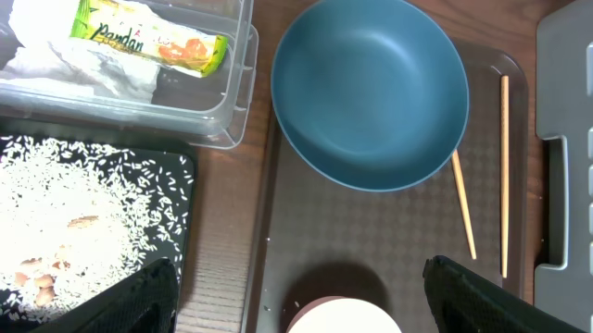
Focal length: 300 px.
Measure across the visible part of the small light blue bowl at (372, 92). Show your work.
True size: about 19.8 cm
Opposite edges: (272, 95), (468, 95)
Size in pixels = 468 - 272 = 196 px
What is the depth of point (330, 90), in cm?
33.3
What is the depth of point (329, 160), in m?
0.313
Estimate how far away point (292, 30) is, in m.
0.288
